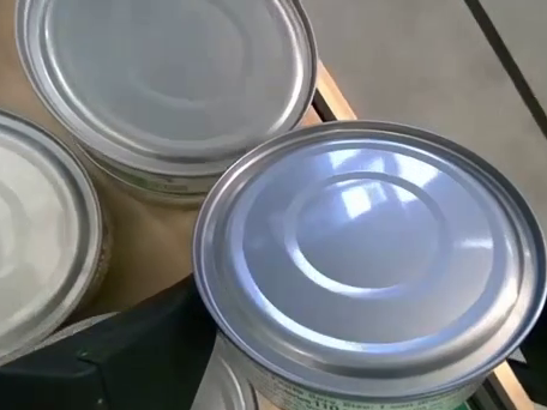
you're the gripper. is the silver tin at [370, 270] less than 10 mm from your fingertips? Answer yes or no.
no

